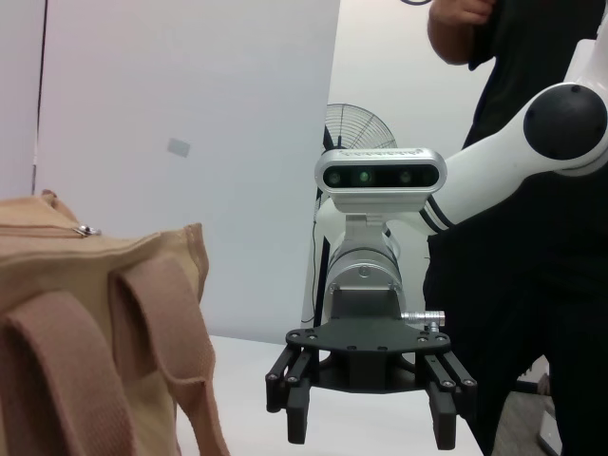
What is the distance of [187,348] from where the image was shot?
0.295 m

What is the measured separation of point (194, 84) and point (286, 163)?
0.170 m

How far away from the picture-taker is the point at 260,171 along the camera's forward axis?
83.6 centimetres

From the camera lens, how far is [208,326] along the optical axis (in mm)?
879

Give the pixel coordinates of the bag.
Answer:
[96, 332]

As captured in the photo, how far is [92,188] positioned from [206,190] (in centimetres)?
16.5

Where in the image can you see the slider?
[88,229]

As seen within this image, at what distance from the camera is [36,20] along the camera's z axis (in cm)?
79.2

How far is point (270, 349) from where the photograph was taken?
84.6cm

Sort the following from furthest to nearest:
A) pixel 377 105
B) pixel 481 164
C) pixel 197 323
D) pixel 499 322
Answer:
pixel 377 105 > pixel 499 322 > pixel 481 164 > pixel 197 323

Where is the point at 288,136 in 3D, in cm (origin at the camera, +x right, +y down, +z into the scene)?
(-1.3, -13.5, 82.7)

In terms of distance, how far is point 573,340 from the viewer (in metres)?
0.910

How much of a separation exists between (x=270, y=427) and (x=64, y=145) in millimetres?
501

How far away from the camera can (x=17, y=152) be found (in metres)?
0.803

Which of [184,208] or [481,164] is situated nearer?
[481,164]

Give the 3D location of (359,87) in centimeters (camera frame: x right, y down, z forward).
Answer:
(30.9, -71.5, 290.2)

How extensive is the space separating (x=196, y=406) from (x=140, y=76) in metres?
0.626

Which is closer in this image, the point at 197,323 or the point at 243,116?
the point at 197,323

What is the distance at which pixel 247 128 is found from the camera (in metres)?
0.826

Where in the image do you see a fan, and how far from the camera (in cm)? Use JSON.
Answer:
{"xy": [361, 128], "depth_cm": 296.8}
